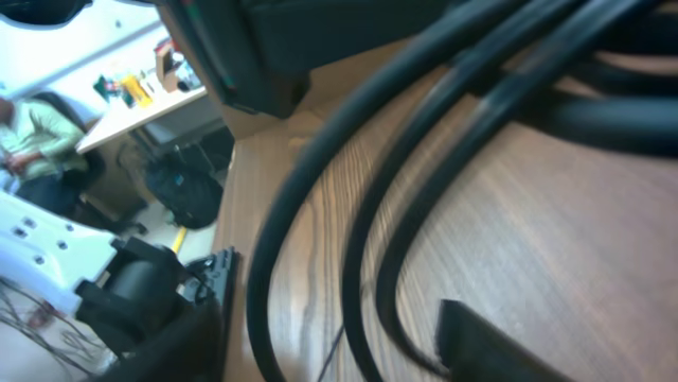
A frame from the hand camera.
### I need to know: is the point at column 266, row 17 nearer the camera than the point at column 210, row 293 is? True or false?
true

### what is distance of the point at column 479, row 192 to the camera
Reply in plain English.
The depth of the point at column 479, row 192 is 425 millimeters.

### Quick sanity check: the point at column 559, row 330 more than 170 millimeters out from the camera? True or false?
true

